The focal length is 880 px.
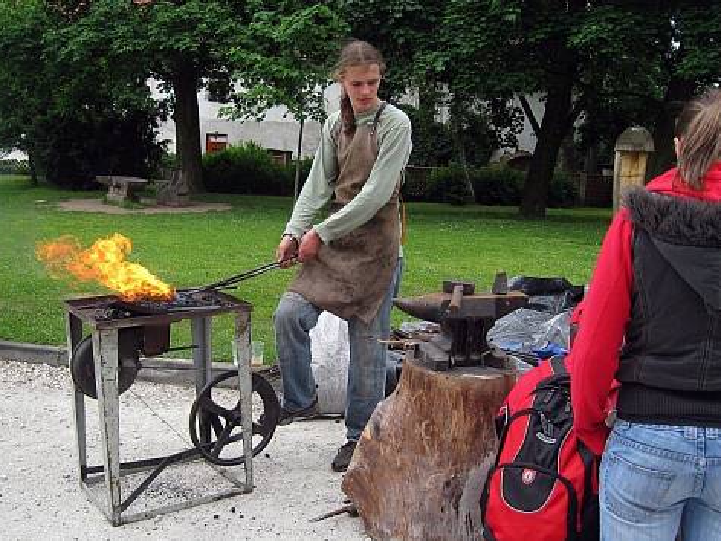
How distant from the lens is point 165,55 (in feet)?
59.7

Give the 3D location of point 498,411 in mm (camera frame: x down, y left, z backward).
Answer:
(540, -527, -3373)

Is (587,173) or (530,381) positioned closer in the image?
(530,381)

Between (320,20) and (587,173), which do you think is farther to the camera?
(587,173)

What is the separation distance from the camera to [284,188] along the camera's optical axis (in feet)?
84.0

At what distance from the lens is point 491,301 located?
3.50 metres

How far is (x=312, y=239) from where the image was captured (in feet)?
13.1

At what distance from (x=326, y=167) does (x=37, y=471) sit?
210cm

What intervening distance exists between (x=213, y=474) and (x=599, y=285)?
9.12 feet

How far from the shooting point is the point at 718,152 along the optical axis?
216 centimetres

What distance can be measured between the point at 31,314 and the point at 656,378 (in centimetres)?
627

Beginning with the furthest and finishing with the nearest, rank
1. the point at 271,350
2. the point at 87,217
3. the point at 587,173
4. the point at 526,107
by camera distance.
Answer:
the point at 587,173, the point at 526,107, the point at 87,217, the point at 271,350

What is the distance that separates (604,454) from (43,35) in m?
18.4

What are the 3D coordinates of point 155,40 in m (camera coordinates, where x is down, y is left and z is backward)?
(-4.54, 4.05, -17.11)

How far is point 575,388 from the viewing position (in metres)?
2.35

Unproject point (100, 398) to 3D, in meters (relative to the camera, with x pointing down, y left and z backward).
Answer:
(0.54, 1.09, -3.63)

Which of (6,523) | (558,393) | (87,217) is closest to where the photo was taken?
(558,393)

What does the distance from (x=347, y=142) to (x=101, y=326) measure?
4.73ft

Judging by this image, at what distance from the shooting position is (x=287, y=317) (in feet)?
13.3

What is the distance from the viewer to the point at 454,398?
3.50 m

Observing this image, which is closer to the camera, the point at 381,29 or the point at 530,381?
the point at 530,381

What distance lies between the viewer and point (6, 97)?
21573 millimetres

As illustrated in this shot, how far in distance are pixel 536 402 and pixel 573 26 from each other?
14527 mm
